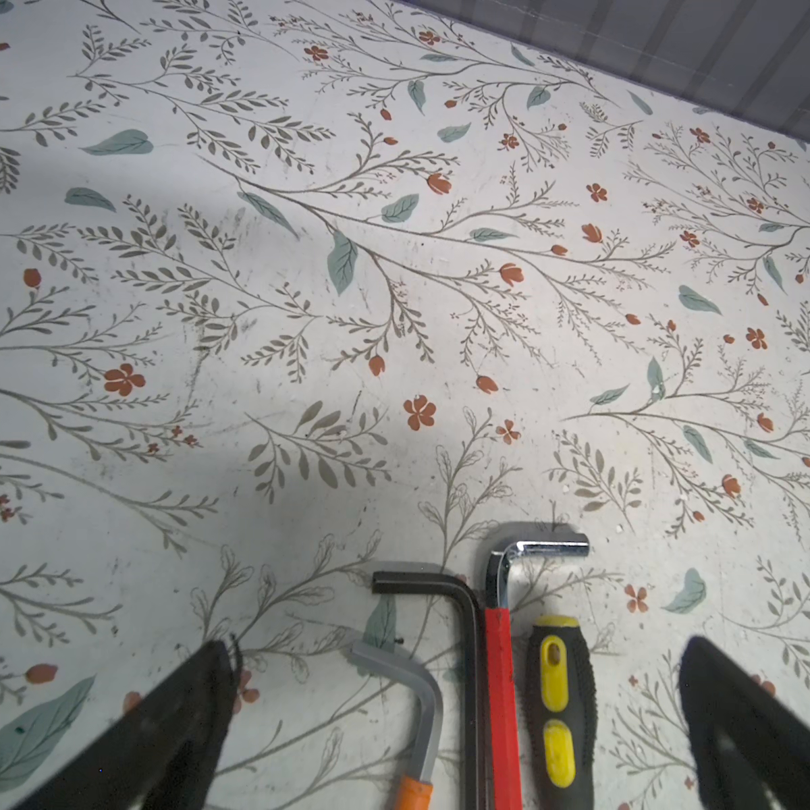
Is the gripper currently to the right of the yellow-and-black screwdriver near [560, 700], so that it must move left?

No

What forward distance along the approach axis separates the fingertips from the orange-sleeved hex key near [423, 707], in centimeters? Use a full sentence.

The along-axis distance from the fingertips to the orange-sleeved hex key near [423, 707] works out to 4.4 centimeters.

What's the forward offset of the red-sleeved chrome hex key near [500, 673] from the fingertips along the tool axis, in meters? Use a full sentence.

The gripper's remaining advance to be level with the red-sleeved chrome hex key near [500, 673] is 0.053 meters.

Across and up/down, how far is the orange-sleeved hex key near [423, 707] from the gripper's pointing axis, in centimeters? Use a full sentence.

In the end effector's frame, pointing the fingers straight at the orange-sleeved hex key near [423, 707] calls for a shift of 1.1 centimeters left and 8.4 centimeters down.

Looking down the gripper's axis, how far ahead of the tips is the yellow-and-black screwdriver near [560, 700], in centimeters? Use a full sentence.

Along the gripper's pointing direction, the yellow-and-black screwdriver near [560, 700] lies ahead of the fingertips by 4.1 centimeters.

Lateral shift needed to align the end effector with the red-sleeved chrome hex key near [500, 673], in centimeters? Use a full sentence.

To be in line with the red-sleeved chrome hex key near [500, 673], the fingertips should slide 1.9 centimeters right.

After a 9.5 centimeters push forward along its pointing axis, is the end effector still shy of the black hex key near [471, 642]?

No

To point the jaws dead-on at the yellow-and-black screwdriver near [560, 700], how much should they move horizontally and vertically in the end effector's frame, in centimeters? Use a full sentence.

In the gripper's frame, pointing the fingers straight at the yellow-and-black screwdriver near [560, 700] calls for a shift of 3.9 centimeters right and 7.7 centimeters down.

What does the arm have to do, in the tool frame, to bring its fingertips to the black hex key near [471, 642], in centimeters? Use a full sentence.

In gripper coordinates, the offset from the fingertips to the black hex key near [471, 642] is 0.8 centimeters right, 7.4 centimeters down and 6.3 centimeters forward.

